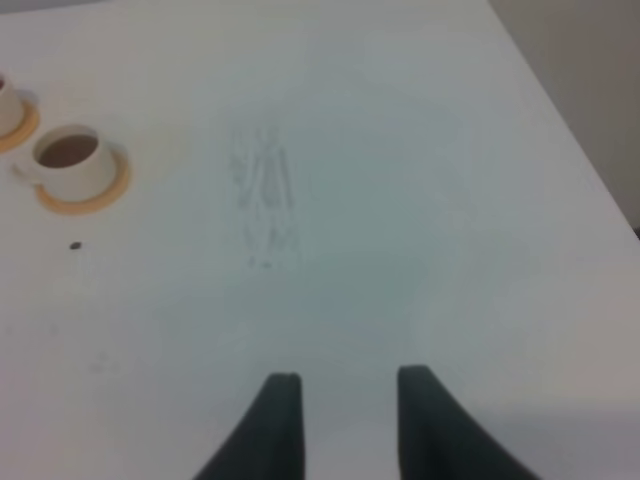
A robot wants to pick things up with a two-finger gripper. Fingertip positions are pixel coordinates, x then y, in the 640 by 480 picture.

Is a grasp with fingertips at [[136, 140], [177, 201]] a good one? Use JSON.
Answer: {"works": false, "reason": "misses"}

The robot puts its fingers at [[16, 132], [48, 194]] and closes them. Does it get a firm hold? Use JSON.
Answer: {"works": false, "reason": "finger_hits_object"}

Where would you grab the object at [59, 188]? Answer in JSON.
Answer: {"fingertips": [[26, 192], [126, 157]]}

